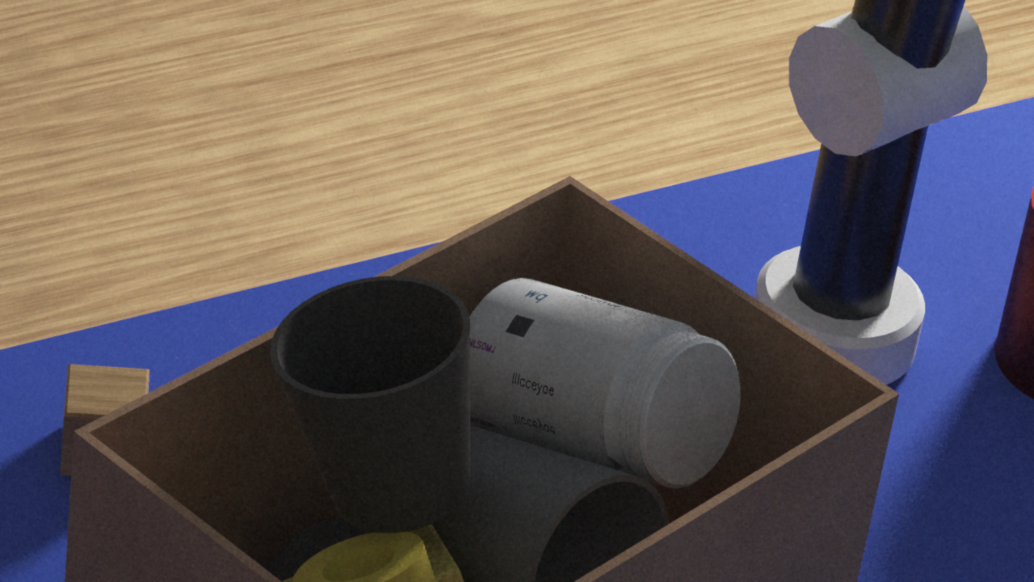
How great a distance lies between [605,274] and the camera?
1.827m

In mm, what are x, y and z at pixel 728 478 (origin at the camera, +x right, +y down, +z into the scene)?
(97, 86, 1820)

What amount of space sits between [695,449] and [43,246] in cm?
173.6

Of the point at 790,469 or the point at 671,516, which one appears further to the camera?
the point at 671,516

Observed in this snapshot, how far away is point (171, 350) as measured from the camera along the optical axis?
1.962m

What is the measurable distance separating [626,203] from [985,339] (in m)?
0.206

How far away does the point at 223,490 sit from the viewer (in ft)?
5.699

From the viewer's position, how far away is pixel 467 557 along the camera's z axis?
171.3 cm

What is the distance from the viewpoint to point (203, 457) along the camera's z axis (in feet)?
5.620

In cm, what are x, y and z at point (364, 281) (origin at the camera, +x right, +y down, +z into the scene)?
(-6.5, -0.4, 168.8)

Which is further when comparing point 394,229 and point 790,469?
point 394,229

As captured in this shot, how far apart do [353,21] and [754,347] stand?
6.517 ft

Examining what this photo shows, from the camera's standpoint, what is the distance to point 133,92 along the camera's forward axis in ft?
11.777

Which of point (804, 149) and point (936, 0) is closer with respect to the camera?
point (936, 0)

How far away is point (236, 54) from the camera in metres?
3.657

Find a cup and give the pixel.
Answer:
(533, 505)

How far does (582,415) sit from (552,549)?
0.264 feet

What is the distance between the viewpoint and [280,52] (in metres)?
3.667
